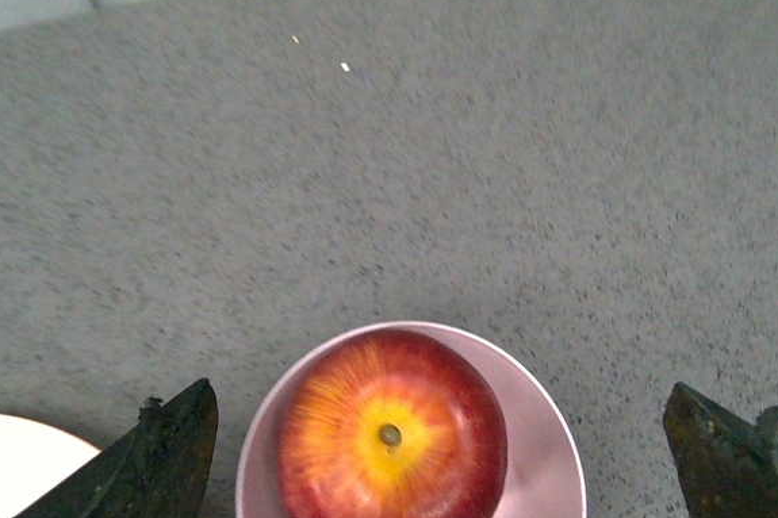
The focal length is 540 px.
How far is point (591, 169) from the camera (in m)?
0.311
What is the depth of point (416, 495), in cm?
15.7
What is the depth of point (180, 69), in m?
0.334
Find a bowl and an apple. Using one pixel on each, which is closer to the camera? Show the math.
Bowl: pixel (548, 506), depth ≈ 19.3 cm
Apple: pixel (394, 449), depth ≈ 16.1 cm
Depths: 16.1 < 19.3
Closer to the camera: apple
